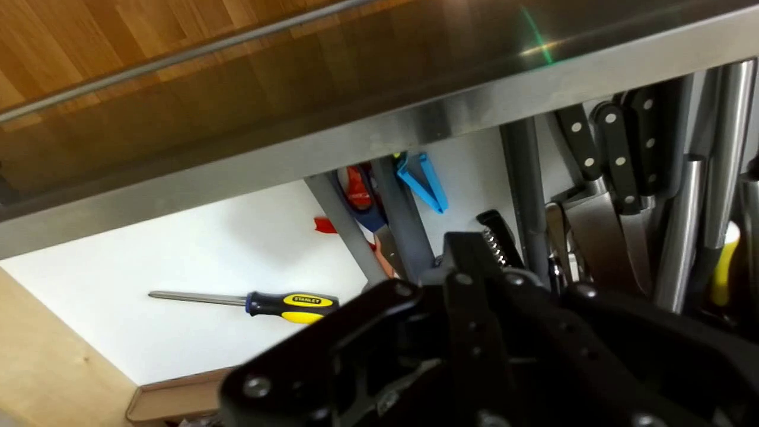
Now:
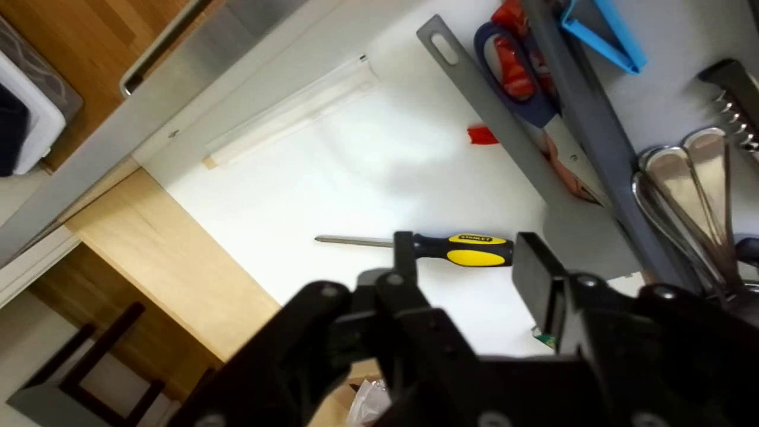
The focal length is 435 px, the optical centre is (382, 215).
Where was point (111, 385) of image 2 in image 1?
out of view
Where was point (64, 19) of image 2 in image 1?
out of view
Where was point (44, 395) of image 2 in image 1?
out of view
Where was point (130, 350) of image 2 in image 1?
out of view
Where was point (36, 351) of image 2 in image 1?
out of view
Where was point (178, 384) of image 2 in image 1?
out of view
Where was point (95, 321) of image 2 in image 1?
out of view
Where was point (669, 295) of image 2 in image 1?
on the gripper
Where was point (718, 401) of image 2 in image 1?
on the gripper
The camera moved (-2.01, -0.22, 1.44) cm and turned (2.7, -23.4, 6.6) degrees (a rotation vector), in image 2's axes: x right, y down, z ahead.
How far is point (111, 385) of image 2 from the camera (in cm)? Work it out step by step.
Match in image 1: out of view, so can't triangulate
Depth by eye ≈ 221.6 cm
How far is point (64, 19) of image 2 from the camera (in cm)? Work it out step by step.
Match in image 1: out of view, so can't triangulate
Depth by eye ≈ 116.2 cm
